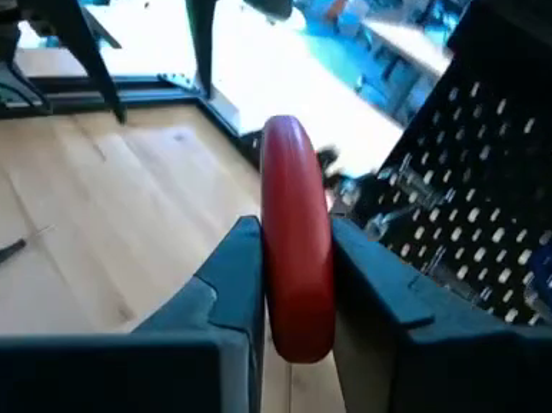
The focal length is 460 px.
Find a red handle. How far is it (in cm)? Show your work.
Position in the image: (293, 206)
Edges: (263, 241), (329, 236)
Span in the image = sqrt((329 - 263)^2 + (241 - 236)^2) = 66 px
True span: about 1.3 cm
Distance from the camera = focal length * true span / span in the image = 460 * 1.3 / 66 = 9.1 cm
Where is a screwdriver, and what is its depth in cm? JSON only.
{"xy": [2, 255], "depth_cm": 45.9}
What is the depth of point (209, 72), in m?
0.279
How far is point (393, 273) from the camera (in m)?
0.075
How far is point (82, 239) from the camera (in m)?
0.518
